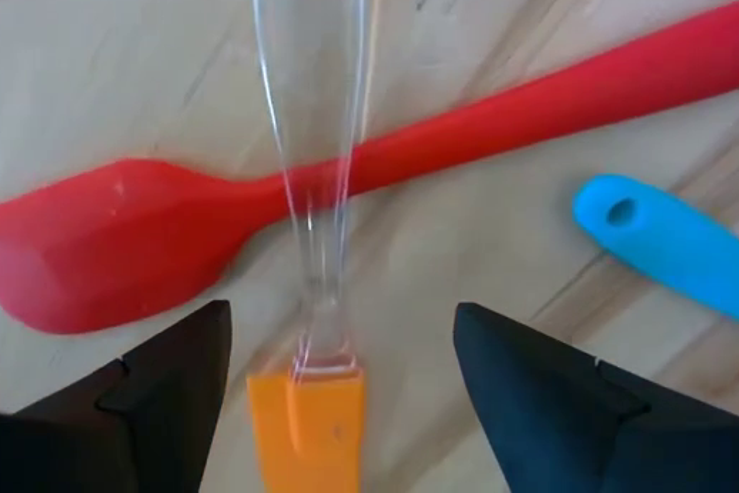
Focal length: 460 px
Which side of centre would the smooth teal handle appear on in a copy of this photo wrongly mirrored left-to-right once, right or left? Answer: left
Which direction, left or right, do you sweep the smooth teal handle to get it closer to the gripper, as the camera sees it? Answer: left
